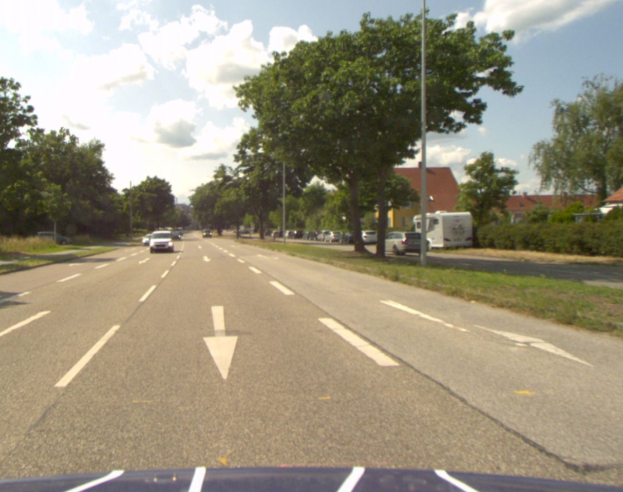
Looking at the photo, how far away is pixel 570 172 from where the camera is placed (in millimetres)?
44487

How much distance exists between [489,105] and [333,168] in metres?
7.17

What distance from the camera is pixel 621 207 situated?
34.6 metres

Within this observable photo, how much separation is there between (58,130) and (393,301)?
61930 millimetres

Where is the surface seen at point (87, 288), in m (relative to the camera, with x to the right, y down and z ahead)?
(-7.17, 1.37, 13.65)

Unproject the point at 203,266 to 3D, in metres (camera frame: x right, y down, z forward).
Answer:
(-5.18, 0.94, 21.09)

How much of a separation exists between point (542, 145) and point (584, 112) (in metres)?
3.67

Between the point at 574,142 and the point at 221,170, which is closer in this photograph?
the point at 574,142

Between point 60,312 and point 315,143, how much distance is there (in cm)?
1382

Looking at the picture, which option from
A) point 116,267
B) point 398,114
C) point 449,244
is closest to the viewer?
point 398,114

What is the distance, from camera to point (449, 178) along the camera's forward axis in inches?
3079

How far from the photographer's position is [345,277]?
1634cm

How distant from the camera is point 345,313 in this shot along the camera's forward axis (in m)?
9.69

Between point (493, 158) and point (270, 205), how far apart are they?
2442 centimetres

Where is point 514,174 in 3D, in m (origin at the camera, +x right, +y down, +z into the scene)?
(13.49, -5.10, 37.33)

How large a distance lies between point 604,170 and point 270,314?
137 feet

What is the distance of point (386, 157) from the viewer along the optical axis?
20.4 m

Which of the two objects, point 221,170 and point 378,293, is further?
point 221,170

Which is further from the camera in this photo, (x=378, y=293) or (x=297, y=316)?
(x=378, y=293)

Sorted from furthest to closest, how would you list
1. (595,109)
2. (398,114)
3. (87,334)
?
(595,109)
(398,114)
(87,334)

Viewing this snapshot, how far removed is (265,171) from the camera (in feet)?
194

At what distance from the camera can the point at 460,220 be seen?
3682 cm

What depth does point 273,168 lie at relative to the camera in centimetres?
5492
